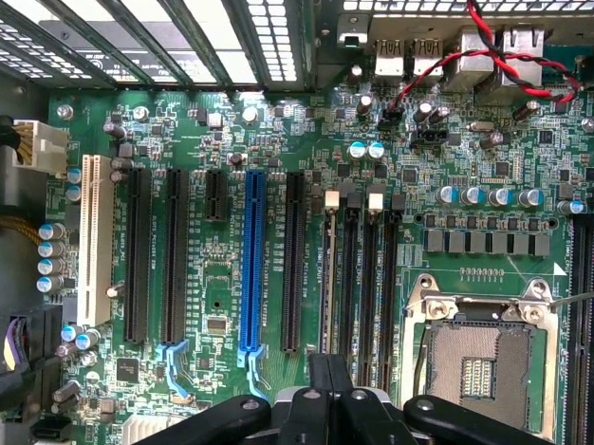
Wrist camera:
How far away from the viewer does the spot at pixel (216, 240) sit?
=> 19.6cm.
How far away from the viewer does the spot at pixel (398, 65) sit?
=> 17.5cm.
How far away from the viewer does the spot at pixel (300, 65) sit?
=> 16.4cm.
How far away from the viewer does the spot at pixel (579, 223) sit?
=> 18.2cm.
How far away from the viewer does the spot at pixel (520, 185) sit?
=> 18.7cm.
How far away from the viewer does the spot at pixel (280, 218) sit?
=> 19.4cm.
